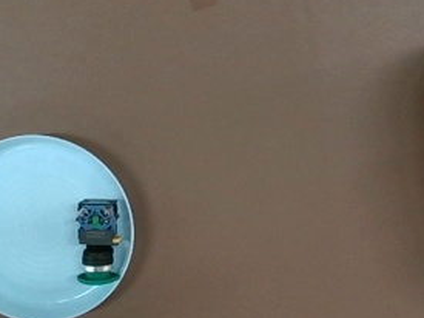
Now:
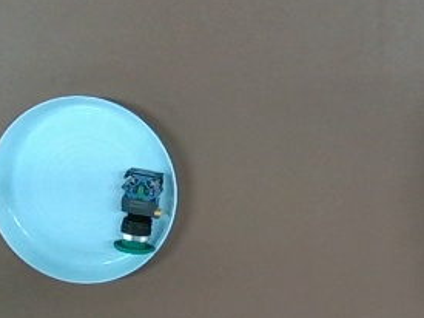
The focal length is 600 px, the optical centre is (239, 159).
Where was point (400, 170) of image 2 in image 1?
[350, 161]
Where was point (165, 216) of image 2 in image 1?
[125, 242]
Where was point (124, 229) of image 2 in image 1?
[85, 261]
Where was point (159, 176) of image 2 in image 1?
[112, 203]
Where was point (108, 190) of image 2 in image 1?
[65, 225]
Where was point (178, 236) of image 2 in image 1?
[141, 260]
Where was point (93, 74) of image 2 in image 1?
[32, 112]
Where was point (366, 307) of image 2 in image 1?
[340, 302]
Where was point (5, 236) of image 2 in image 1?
out of view
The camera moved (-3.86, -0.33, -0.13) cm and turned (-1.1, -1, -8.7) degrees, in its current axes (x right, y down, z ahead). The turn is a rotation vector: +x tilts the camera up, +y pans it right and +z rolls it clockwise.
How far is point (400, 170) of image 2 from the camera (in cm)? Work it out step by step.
Match in image 1: (350, 161)
Lens distortion: small
Without the rotation = (350, 161) rotated by (1.1, 1, 8.7) degrees = (360, 167)
Parallax in x = 360 − 400 = -40 px
Pixels from centre = 360 − 239 = 121 px
Depth = (focal length × move right − pixels from centre × move ahead) ÷ parallax = (600 × (-3.86) − 121 × (-0.13)) ÷ (-40) = (-2316 − (-15.73)) ÷ (-40) = -2300.27 ÷ (-40) = 57.5 cm
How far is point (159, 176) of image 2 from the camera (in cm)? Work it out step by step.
Match in image 1: (112, 203)
Lens distortion: small
Without the rotation = (112, 203) rotated by (1.1, 1, 8.7) degrees = (119, 173)
Parallax in x = 119 − 159 = -40 px
Pixels from centre = 119 − 239 = -120 px
Depth = (focal length × move right − pixels from centre × move ahead) ÷ parallax = (600 × (-3.86) − (-120) × (-0.13)) ÷ (-40) = (-2316 − 15.6) ÷ (-40) = -2331.6 ÷ (-40) = 58.3 cm
